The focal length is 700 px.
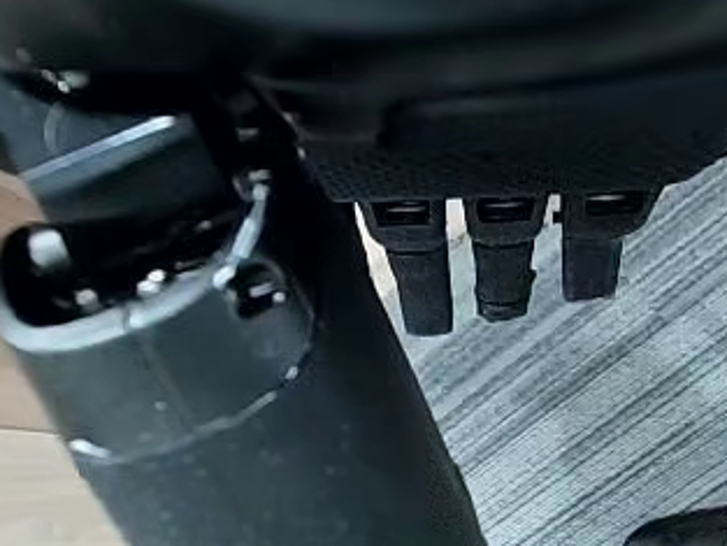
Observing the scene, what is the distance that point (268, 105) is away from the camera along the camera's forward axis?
6.4 cm

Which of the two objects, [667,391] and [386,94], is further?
[667,391]

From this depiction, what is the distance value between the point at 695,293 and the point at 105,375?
2.017ft

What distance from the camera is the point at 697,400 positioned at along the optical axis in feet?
1.856

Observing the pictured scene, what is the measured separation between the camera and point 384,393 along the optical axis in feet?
0.239

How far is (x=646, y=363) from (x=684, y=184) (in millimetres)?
164

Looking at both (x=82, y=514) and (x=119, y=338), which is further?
(x=82, y=514)

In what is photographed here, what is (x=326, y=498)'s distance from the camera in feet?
0.223

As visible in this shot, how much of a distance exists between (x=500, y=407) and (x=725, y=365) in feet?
0.663

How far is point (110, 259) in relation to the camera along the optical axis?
2.59 inches

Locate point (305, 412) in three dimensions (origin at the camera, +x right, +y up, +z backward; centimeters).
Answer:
(-0.5, -1.3, -6.6)

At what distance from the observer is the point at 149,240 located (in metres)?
0.065

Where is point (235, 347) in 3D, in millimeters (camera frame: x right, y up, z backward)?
(-11, -7, -62)

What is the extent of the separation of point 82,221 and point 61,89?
0.011 meters

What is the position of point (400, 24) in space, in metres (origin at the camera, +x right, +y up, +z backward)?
(0.003, 0.018, -0.054)

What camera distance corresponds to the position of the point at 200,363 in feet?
0.203

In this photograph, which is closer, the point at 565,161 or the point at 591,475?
the point at 565,161

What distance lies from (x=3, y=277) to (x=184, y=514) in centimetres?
2.7

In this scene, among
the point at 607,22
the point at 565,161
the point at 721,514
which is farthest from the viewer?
the point at 721,514

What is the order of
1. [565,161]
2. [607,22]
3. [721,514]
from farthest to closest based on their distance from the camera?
[721,514] → [565,161] → [607,22]

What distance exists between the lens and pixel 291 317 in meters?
0.064

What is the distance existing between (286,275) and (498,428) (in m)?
0.620

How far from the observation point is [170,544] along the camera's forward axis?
0.069m
